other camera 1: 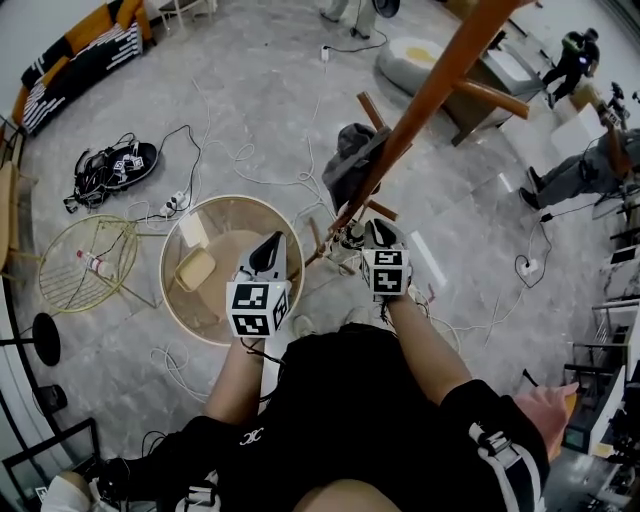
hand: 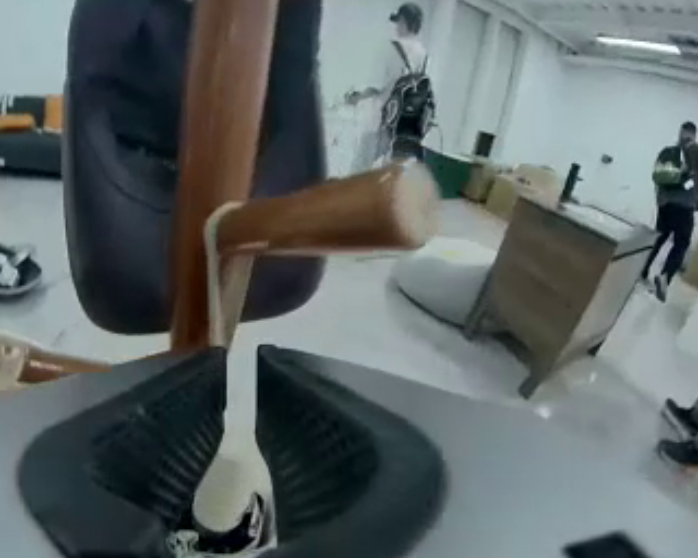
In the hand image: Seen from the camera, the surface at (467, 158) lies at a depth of 16.5ft.
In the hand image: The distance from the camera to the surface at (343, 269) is 8.5ft.
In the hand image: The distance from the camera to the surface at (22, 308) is 3.7ft.
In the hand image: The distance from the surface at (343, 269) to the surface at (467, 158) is 11.6ft.
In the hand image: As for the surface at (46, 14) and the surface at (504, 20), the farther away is the surface at (504, 20).
